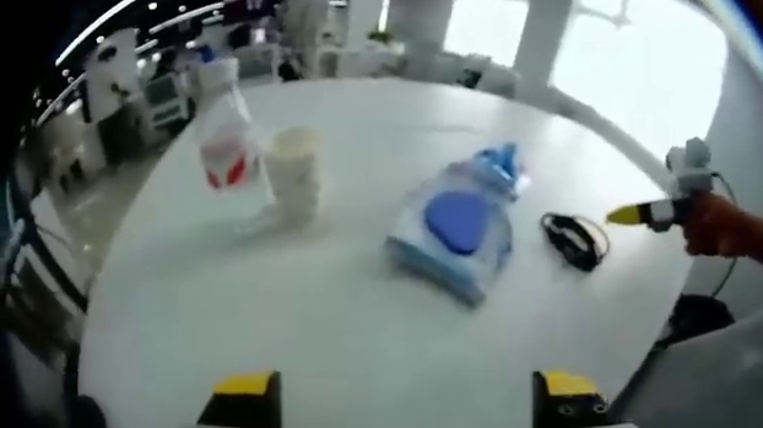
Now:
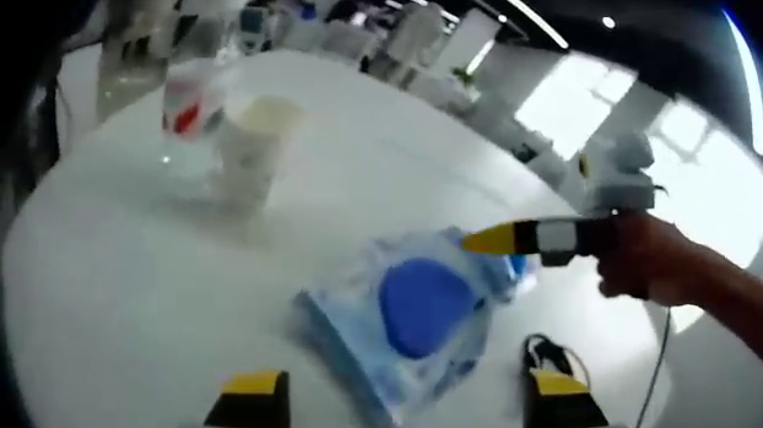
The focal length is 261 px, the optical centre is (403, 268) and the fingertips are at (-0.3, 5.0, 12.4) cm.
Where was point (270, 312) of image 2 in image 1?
[369, 266]
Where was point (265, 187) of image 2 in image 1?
[317, 192]
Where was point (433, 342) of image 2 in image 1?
[477, 242]
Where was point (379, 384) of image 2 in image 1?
[463, 273]
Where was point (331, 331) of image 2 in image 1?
[421, 253]
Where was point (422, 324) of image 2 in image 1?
[466, 233]
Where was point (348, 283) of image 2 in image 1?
[406, 226]
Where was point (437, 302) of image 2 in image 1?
[467, 216]
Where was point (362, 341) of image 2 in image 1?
[439, 254]
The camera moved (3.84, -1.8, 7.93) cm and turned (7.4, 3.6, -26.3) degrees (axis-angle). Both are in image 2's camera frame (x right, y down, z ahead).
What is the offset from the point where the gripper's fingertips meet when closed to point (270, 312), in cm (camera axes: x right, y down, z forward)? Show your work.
In image 1: (369, 266)
Lens distortion: too large to triangulate
Depth by eye ≈ 15.2 cm
Right of the camera ≈ -8.6 cm
Down from the camera ≈ 2.8 cm
From the fingertips = (right, down, depth) − fingertips = (-8.6, 2.8, 15.2) − (-0.3, 5.0, 12.4) = (-8.3, -2.2, 2.8) cm
Is that point where the fingertips would close? no
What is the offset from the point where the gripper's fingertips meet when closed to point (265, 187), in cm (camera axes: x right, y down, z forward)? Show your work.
In image 1: (317, 192)
Lens distortion: too large to triangulate
Depth by eye ≈ 17.1 cm
Right of the camera ≈ -10.4 cm
Down from the camera ≈ -6.2 cm
From the fingertips = (right, down, depth) − fingertips = (-10.4, -6.2, 17.1) − (-0.3, 5.0, 12.4) = (-10.1, -11.2, 4.7) cm
Is that point where the fingertips would close? no
